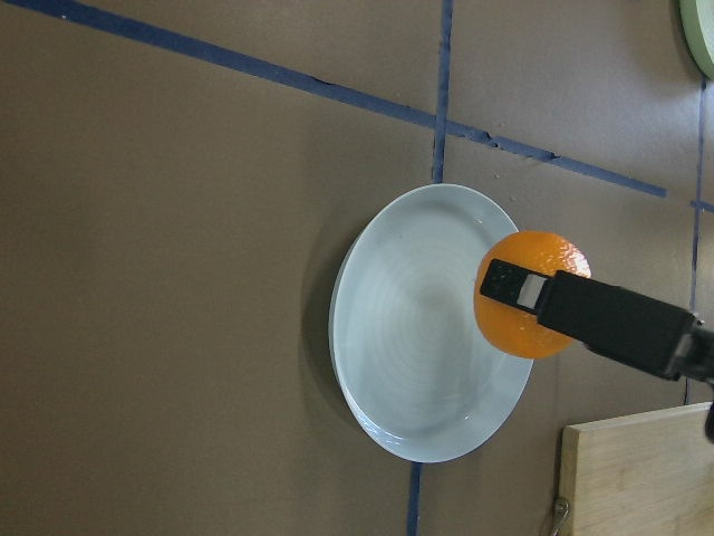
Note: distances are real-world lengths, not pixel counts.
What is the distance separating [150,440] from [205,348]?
0.175 ft

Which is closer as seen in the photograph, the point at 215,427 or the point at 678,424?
the point at 215,427

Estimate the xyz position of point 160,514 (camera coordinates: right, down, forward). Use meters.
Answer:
(-0.103, 0.127, 0.271)

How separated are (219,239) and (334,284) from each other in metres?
0.078

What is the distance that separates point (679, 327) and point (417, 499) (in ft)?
0.760

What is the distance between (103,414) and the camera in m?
0.255

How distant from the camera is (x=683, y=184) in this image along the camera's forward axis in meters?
0.575

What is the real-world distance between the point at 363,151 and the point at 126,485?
0.234 meters

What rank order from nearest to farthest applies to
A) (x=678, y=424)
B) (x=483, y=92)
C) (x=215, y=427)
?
(x=215, y=427), (x=483, y=92), (x=678, y=424)

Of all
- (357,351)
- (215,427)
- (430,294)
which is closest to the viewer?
(215,427)

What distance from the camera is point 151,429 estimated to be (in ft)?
0.878

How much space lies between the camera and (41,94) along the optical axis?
0.778ft

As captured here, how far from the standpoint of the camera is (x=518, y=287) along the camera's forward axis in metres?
0.255

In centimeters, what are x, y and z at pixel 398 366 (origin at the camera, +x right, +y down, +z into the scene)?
(2.8, 6.5, 35.4)

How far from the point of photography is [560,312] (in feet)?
0.778

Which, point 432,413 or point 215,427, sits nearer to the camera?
point 215,427

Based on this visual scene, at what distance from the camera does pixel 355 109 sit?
13.09 inches

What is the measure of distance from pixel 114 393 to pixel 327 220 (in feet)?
0.500

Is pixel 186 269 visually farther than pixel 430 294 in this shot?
No

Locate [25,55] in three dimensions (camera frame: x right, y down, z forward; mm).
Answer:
(-150, -98, 233)

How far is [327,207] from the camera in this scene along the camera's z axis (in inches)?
12.70

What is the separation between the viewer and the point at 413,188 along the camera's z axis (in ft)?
1.183

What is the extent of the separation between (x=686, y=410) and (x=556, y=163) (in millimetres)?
325
